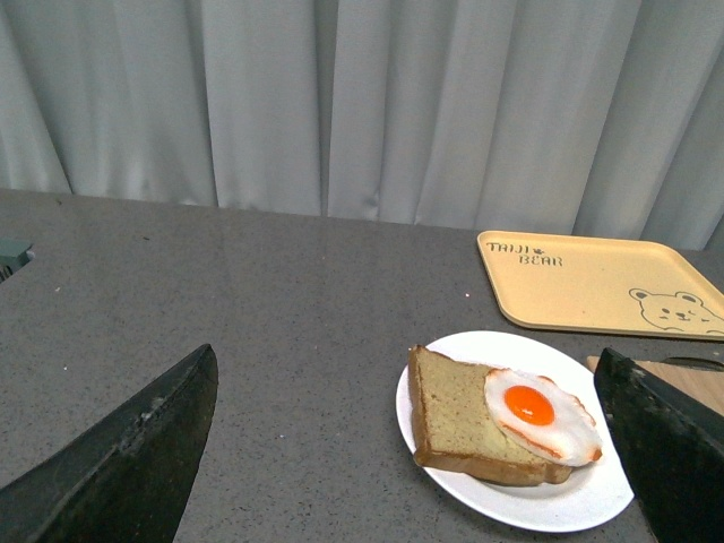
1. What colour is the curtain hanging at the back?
The curtain is light grey.
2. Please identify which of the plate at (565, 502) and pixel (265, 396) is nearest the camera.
the plate at (565, 502)
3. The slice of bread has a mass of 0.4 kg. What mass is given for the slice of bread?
0.4 kg
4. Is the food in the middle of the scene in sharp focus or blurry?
Fairly sharp focus
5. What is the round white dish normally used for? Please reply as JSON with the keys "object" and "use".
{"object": "plate", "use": "serving and holding food"}
